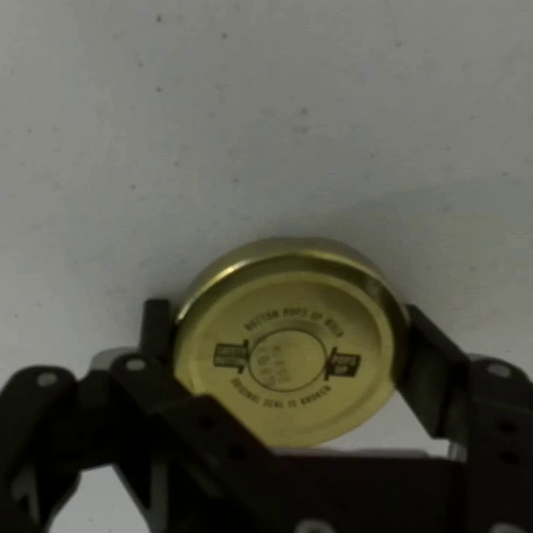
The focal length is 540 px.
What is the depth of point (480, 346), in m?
0.167
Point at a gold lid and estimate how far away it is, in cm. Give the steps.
Position in the image: (292, 319)
Edges: (203, 272), (386, 400)
Size in the image = √((386 − 203)² + (400 − 272)²) = 223 px
True size ≈ 6.4 cm
Depth = focal length × true size / size in the image = 540 × 6.4 / 223 = 15.5 cm
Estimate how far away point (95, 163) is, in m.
0.146
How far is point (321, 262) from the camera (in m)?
0.138
